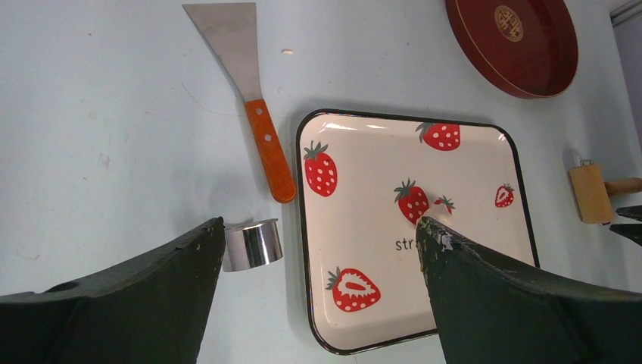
Tell me the distance from the camera to pixel [31, 104]. Answer in a sentence. It's 28.3 centimetres away.
how far pixel [486, 68] from pixel [547, 177]
Tell me briefly. Best guess: 20.7 centimetres.
please estimate depth for pixel [172, 341]
Answer in a sentence. Pixel [172, 341] sits about 9.7 centimetres away.
Estimate how far from the lens pixel [18, 48] is. Tell me briefly. 28.8 centimetres from the camera.
At what distance from the camera does pixel [154, 278] appear? Answer in a sentence. Pixel [154, 278] sits about 8.6 centimetres away.
Of pixel [104, 180] and pixel [486, 68], which is a longer way from the camera? Answer in a sentence. It would be pixel [486, 68].
Pixel [547, 177] — depth? Tell me briefly. Estimated at 53.4 centimetres.
